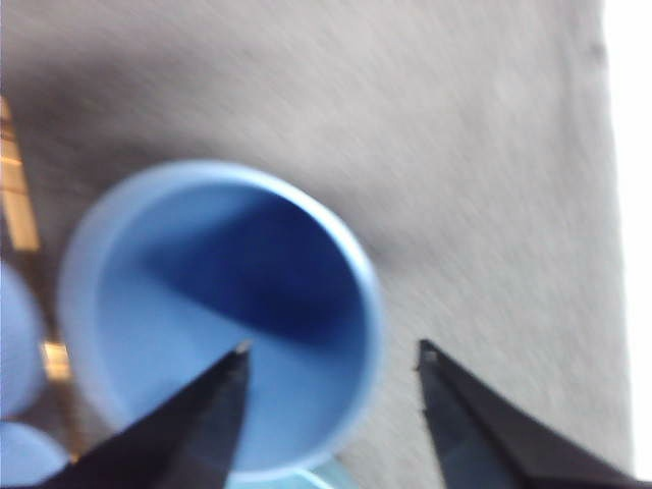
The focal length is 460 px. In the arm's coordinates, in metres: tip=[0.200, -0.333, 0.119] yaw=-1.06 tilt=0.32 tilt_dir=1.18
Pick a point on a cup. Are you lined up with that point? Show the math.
Cup: pixel (248, 254)
Spot straight below the gripper: (379, 283)
Error right in the image ≈ -0.064 m
Error up in the image ≈ 0.014 m
Image right, in the arm's axes = (cos(yaw), sin(yaw)) = (cos(-1.06), sin(-1.06)) = (0.489, -0.872)
Image up, in the arm's axes = (-sin(yaw), cos(yaw)) = (0.872, 0.489)
Move = error right × image right + error up × image up = -0.064 × (0.489, -0.872) + 0.014 × (0.872, 0.489) = (-0.019, 0.063) m
New position = tip + move = (0.200, -0.333) + (-0.019, 0.063) = (0.181, -0.270) m
Length of the move = √((-0.019)² + 0.063²) = 0.066 m
Lined up (within 0.02 m)? 0.066 ≥ 0.02, so no
